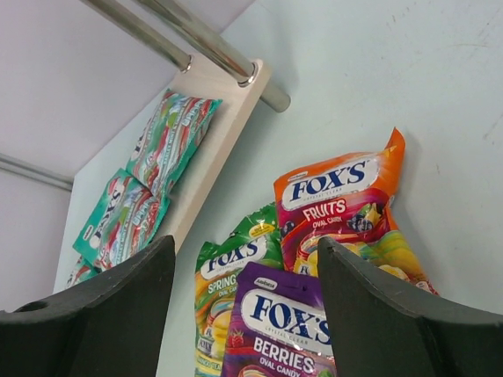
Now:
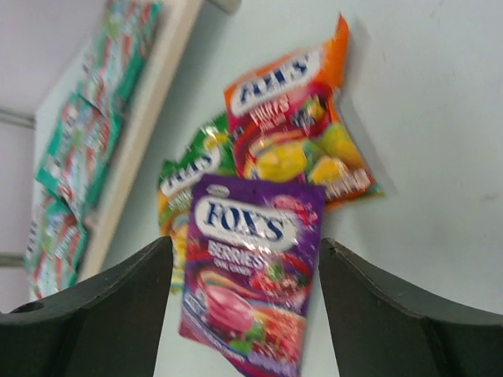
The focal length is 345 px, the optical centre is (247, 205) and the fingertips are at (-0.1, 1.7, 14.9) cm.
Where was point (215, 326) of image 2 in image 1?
out of view
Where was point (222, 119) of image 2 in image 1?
[269, 210]
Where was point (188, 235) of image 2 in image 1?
[231, 327]
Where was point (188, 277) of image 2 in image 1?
[228, 371]
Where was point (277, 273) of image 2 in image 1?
out of view
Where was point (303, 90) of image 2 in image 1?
[361, 195]
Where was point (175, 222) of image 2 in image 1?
[214, 308]
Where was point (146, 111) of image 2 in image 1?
[195, 196]
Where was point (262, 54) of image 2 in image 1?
[312, 151]
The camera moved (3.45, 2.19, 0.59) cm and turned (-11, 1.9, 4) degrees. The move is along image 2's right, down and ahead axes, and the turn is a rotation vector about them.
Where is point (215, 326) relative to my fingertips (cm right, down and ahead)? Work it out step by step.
Same point in image 1: out of view, so can't triangulate
Depth by eye ≈ 29.4 cm
Right of the camera = (x - centre x) * depth / focal length = (215 - 247) * 29.4 / 345 = -2.7 cm
Down from the camera = (y - centre y) * depth / focal length = (326 - 205) * 29.4 / 345 = 10.3 cm
From the fingertips = (right, down, depth) - fingertips = (-2.7, 10.3, 29.4) - (-0.1, 1.7, 14.9) = (-2.6, 8.6, 14.5) cm
Between the fingers? no
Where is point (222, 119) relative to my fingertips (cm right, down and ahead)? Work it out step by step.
Same point in image 1: (269, 210)
Lens distortion: small
Without the rotation = (269, 210) rotated by (11, -1.9, -4) degrees = (256, 142)
Disparity in x = 256 - 222 = 34 px
Pixels from centre = 256 - 247 = 9 px
Depth = (focal length * move right - pixels from centre * move ahead) / disparity = (345 * 3.45 - 9 * 0.59) / 34 = (1190.25 - 5.31) / 34 = 1184.94 / 34 = 34.9 cm
Right of the camera = (x - centre x) * depth / focal length = (222 - 247) * 34.9 / 345 = -2.5 cm
Down from the camera = (y - centre y) * depth / focal length = (119 - 205) * 34.9 / 345 = -8.7 cm
From the fingertips = (right, down, depth) - fingertips = (-2.5, -8.7, 34.9) - (-0.1, 1.7, 14.9) = (-2.4, -10.4, 20.0) cm
Between the fingers? no
